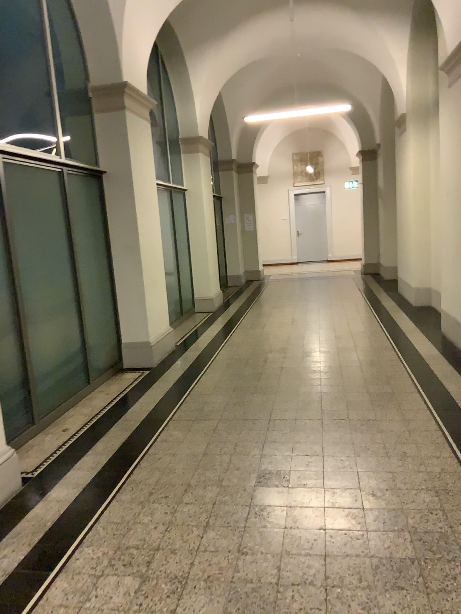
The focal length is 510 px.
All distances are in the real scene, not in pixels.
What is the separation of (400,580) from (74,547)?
1.53 metres

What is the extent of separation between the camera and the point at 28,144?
4027 mm

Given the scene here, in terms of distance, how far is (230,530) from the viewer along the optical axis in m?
2.57

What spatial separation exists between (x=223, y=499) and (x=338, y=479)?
0.68 meters

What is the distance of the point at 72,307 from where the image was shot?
4742 millimetres

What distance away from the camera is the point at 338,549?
236 centimetres

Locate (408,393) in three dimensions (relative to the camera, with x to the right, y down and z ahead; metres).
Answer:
(1.49, 0.78, 4.25)

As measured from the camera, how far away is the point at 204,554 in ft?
7.87

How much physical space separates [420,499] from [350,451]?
2.14 ft

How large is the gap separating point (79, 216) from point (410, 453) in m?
3.57

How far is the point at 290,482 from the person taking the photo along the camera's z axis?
9.78 ft

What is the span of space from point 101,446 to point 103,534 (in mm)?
1139

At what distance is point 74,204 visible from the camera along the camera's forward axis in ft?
15.8

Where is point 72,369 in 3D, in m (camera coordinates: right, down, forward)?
(-1.45, 0.64, 4.71)

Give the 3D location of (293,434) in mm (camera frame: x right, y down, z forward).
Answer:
(454, 959, 3652)

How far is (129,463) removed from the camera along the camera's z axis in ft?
11.1

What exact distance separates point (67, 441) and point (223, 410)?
1.25 metres

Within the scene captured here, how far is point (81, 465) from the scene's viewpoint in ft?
11.2
